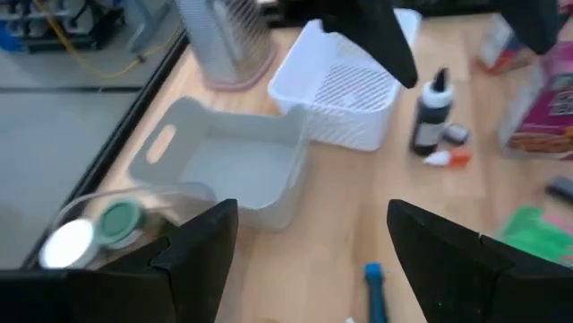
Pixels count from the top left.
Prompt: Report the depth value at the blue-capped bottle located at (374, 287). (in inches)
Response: 10.9 inches

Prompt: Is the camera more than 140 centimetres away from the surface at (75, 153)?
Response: Yes

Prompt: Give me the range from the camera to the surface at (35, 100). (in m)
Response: 2.315 metres

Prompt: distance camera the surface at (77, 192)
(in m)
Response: 0.421 metres

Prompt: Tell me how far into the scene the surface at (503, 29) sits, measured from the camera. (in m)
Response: 0.366 metres

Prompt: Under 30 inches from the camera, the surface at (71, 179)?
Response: No

